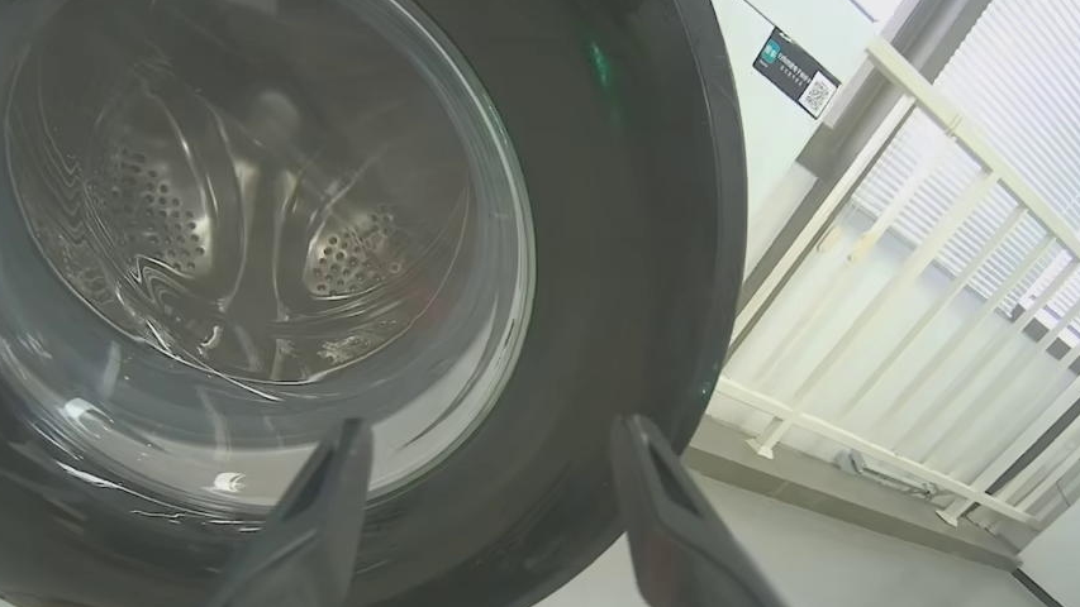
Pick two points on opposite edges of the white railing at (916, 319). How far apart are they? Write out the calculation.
Actual size ≈ 83.5 cm
Edges: (808, 432), (1039, 194)
Size in the image = √((1039 − 808)² + (432 − 194)²) = 332 px
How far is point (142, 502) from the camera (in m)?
0.376
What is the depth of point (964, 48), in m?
1.301
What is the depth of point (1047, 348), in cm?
179.4
